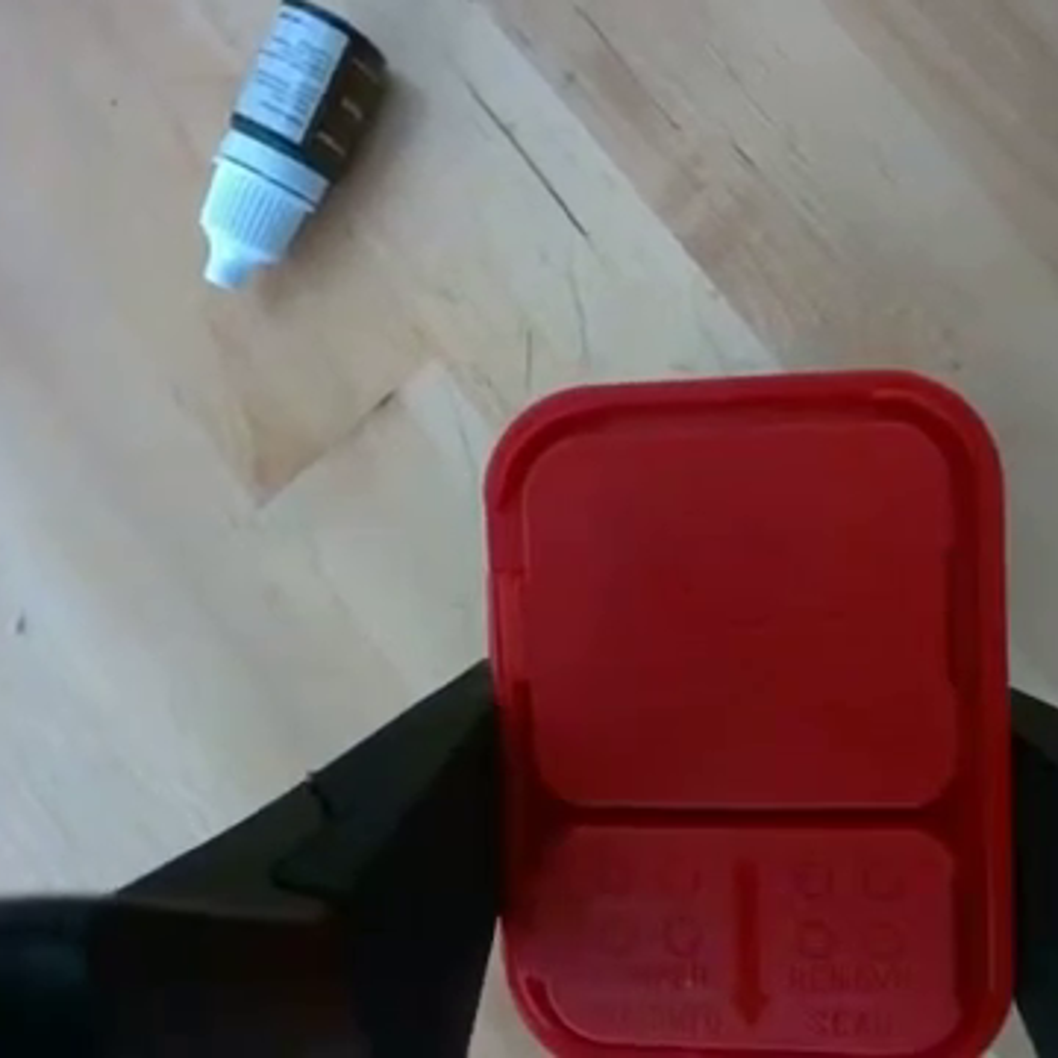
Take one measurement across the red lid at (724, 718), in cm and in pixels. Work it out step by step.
True span: about 4.6 cm
Endpoints: (498, 725), (1009, 711)
Span in the image = sqrt((1009 - 498)^2 + (725 - 711)^2) = 511 px
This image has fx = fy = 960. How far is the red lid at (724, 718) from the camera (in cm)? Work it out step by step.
Depth = focal length * true span / span in the image = 960 * 4.6 / 511 = 8.6 cm
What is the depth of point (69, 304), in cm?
18.1
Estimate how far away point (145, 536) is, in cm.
18.0
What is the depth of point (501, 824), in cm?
9.2
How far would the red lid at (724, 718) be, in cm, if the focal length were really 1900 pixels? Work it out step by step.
Depth = focal length * true span / span in the image = 1900 * 4.6 / 511 = 17.1 cm
